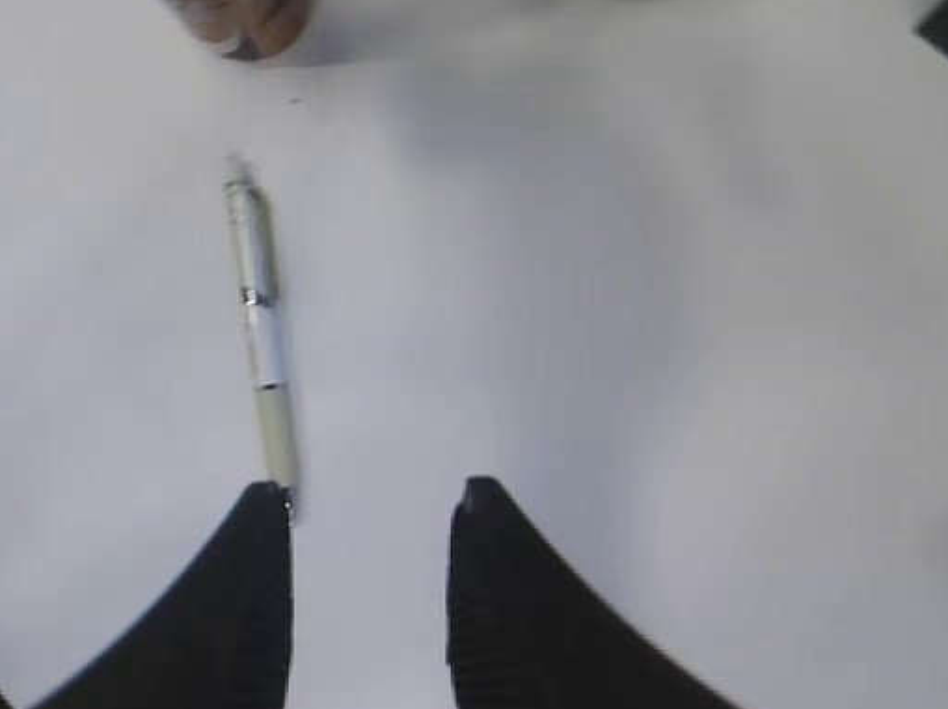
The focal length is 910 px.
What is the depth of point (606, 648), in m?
0.079
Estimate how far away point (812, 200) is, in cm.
34.8
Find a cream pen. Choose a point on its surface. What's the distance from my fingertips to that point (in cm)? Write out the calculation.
Where the fingertips would meet: pixel (365, 504), depth ≈ 12.1 cm
Cream pen: pixel (261, 341), depth ≈ 36.7 cm
Ahead = object depth − fingertip depth = 36.7 − 12.1 = 24.6 cm
Right of the fingertips ≈ -4.4 cm
Down from the fingertips ≈ -1.4 cm
Total distance = √(ahead² + right² + down²) = √(24.6² + (-4.4)² + (-1.4)²) = 25.0 cm
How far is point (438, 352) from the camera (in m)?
0.361
